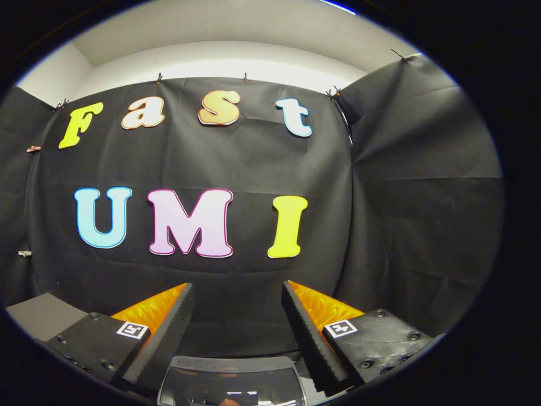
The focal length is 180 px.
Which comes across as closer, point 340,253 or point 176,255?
point 176,255

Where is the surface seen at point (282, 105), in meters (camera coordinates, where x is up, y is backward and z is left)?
(0.593, -0.854, -0.087)

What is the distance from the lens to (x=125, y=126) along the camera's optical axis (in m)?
0.609

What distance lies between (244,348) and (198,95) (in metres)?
1.521

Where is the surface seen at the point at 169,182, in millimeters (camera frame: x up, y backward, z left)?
(99, -670, 406)

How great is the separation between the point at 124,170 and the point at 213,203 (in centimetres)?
44.5

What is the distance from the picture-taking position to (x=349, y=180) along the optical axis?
2.932ft

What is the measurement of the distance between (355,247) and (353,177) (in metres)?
0.406

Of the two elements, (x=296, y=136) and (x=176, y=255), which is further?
(x=296, y=136)

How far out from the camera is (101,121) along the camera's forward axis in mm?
552

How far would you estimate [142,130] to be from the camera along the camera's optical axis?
63.9cm

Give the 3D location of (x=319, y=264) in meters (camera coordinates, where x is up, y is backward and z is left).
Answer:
(-0.325, -0.812, -0.240)

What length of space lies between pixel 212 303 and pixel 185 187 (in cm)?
58.8

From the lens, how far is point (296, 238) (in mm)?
796

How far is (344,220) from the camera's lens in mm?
862

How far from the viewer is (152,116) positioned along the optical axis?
65.7 cm

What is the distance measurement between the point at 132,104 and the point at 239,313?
1.312 metres

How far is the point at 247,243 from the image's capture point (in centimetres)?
73.4

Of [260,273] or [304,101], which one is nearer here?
[260,273]

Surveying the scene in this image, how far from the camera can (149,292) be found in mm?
586

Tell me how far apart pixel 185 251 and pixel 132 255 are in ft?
0.823
